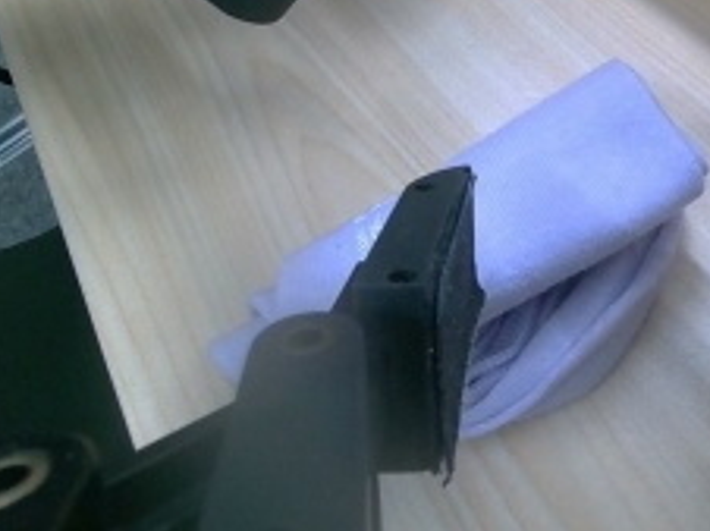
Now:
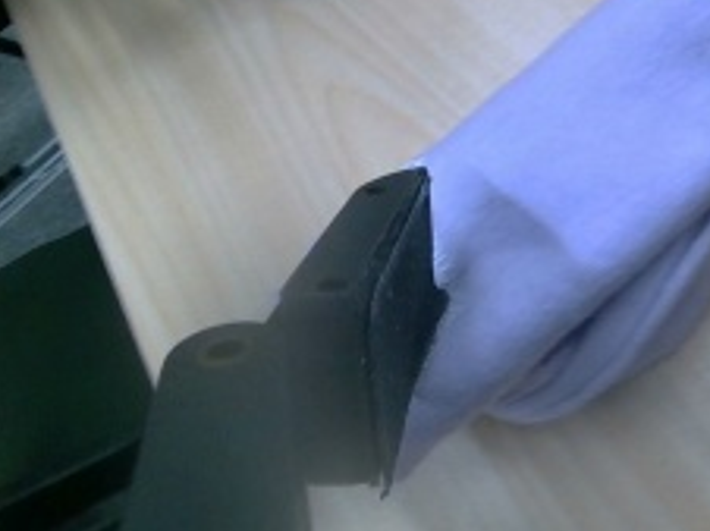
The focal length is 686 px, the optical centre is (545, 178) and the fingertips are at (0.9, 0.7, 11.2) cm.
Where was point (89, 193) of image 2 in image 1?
[65, 215]
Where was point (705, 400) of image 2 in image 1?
[617, 432]
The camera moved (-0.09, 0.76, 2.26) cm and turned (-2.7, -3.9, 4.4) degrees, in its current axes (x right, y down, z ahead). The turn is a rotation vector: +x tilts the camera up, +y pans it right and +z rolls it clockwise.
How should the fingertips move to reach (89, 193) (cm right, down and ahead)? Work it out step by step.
Match in image 1: (65, 215)
Lens distortion: small
With the camera's turn undone = (65, 215) rotated by (2.7, 3.9, -4.4) degrees = (135, 215)
Disparity in x = 135 - 89 = 46 px
Pixels from centre = 135 - 545 = -410 px
Depth = (focal length * move right - pixels from centre * move ahead) / disparity = (686 * (-0.09) - (-410) * 2.26) / 46 = (-61.74 - (-926.6)) / 46 = 864.86 / 46 = 18.8 cm
Right of the camera = (x - centre x) * depth / focal length = (89 - 545) * 18.8 / 686 = -12.5 cm
Down from the camera = (y - centre y) * depth / focal length = (193 - 178) * 18.8 / 686 = 0.4 cm
From the fingertips = (right, down, depth) - fingertips = (-12.5, 0.4, 18.8) - (0.9, 0.7, 11.2) = (-13.4, -0.3, 7.6) cm
Would closing now pinch that exact spot? no
